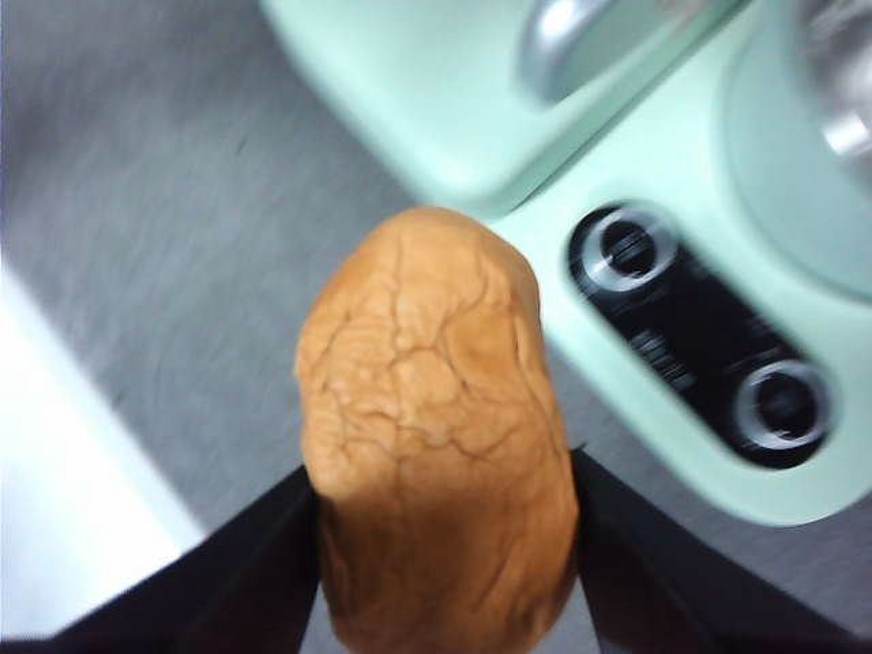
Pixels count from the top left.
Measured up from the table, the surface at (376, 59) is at 9.0 cm.
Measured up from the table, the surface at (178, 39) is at 0.0 cm.
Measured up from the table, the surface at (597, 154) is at 5.7 cm.
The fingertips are 20.3 cm off the table.
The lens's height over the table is 32.8 cm.
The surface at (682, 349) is 5.6 cm above the table.
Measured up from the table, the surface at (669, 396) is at 5.5 cm.
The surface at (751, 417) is 7.0 cm above the table.
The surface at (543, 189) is 5.7 cm above the table.
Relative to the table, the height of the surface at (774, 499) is 5.4 cm.
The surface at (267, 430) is 0.0 cm above the table.
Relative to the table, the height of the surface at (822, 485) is 5.4 cm.
